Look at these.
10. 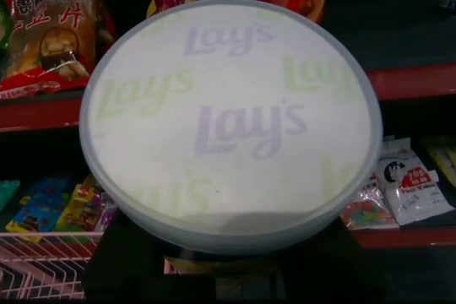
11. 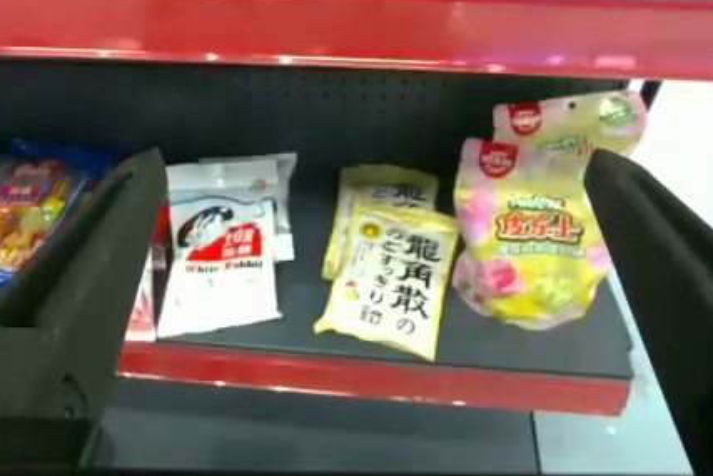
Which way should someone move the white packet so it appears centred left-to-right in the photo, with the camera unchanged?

right

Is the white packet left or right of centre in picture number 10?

right

